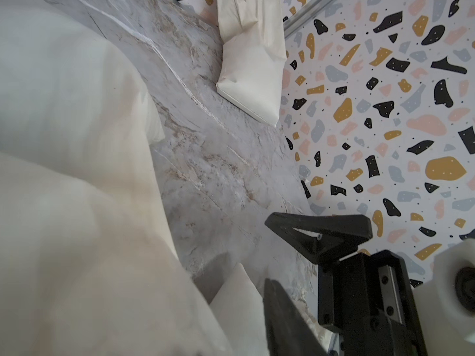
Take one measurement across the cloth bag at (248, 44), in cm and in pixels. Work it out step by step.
True size ≈ 13.5 cm
Endpoints: (223, 44), (284, 44)
Size in the image = 284 - 223 = 61 px
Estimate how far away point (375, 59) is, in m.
0.558
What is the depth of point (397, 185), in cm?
55.9
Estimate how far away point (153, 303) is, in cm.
12.3
